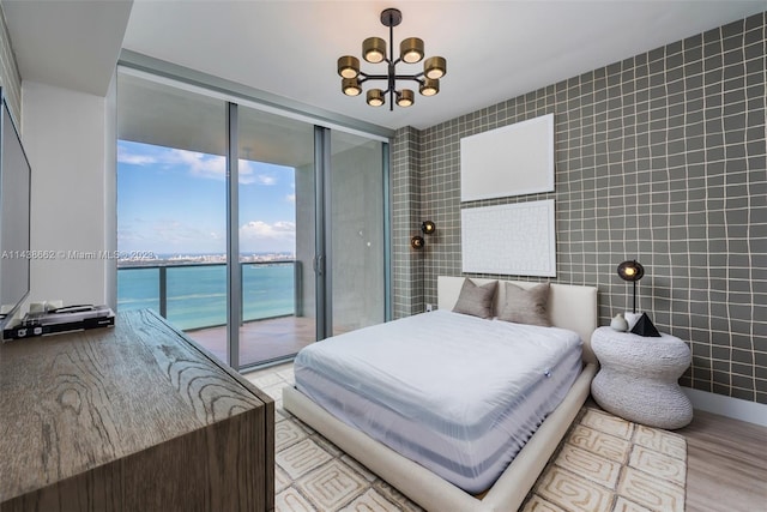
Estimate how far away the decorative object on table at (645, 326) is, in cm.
247.8
